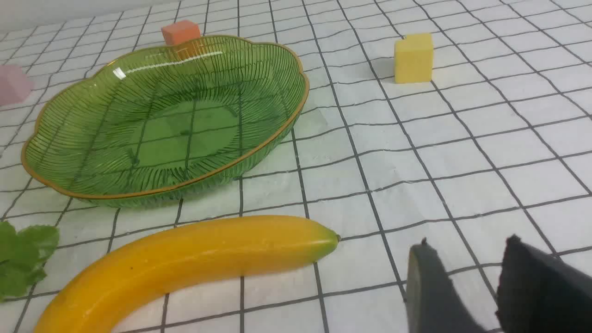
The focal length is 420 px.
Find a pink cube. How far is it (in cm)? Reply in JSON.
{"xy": [15, 82], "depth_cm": 49.0}
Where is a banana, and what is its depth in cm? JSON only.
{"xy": [214, 250], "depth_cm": 24.9}
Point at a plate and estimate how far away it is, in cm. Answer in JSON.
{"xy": [155, 131], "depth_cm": 40.9}
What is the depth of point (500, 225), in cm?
27.5
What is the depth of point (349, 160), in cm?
34.3
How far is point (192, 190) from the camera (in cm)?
30.6
